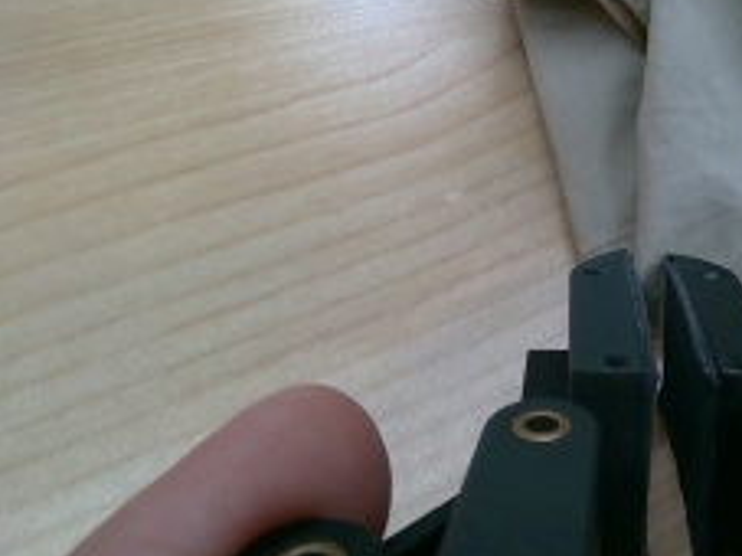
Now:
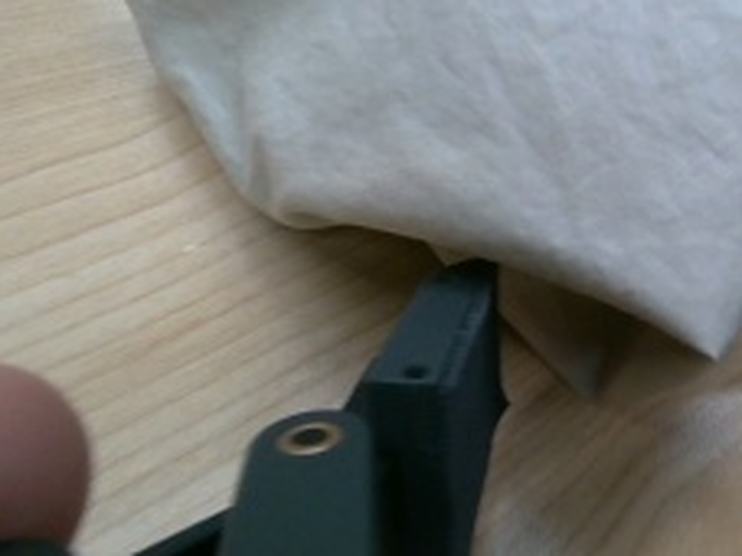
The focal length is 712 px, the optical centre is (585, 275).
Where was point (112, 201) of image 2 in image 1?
[372, 138]
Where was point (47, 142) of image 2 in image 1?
[307, 70]
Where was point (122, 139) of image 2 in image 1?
[377, 73]
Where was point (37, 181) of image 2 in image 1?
[301, 110]
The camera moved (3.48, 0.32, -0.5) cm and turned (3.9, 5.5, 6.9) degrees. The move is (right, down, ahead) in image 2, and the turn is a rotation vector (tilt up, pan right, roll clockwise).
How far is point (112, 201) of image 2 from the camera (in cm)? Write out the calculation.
Match in image 1: (372, 138)
Lens distortion: small
Without the rotation = (372, 138) rotated by (-3.9, -5.5, -6.9) degrees = (285, 215)
Parallax in x = 285 − 112 = 173 px
Pixels from centre = 285 − 585 = -300 px
Depth = (focal length × move right − pixels from centre × move ahead) / parallax = (712 × 3.48 − (-300) × (-0.5)) / 173 = (2477.76 − 150) / 173 = 2327.76 / 173 = 13.5 cm
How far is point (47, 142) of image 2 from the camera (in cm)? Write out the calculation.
Match in image 1: (307, 70)
Lens distortion: small
Without the rotation = (307, 70) rotated by (-3.9, -5.5, -6.9) degrees = (209, 153)
Parallax in x = 209 − 47 = 162 px
Pixels from centre = 209 − 585 = -376 px
Depth = (focal length × move right − pixels from centre × move ahead) / parallax = (712 × 3.48 − (-376) × (-0.5)) / 162 = (2477.76 − 188) / 162 = 2289.76 / 162 = 14.1 cm
